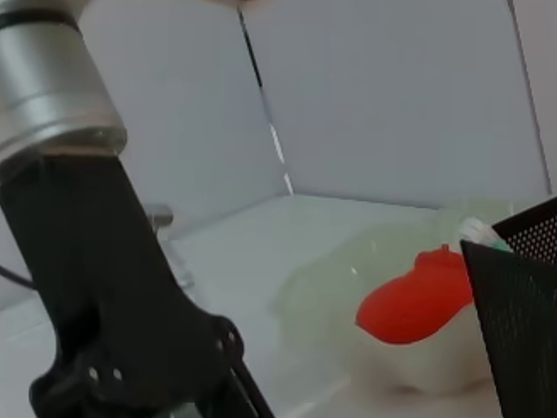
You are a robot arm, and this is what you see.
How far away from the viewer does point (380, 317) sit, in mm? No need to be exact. 567
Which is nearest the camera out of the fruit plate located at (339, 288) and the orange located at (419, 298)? orange
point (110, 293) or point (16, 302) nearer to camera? point (110, 293)
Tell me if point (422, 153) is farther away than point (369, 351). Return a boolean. True
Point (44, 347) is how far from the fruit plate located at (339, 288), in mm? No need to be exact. 298
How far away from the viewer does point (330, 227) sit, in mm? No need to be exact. 954
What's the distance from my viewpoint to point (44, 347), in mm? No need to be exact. 846
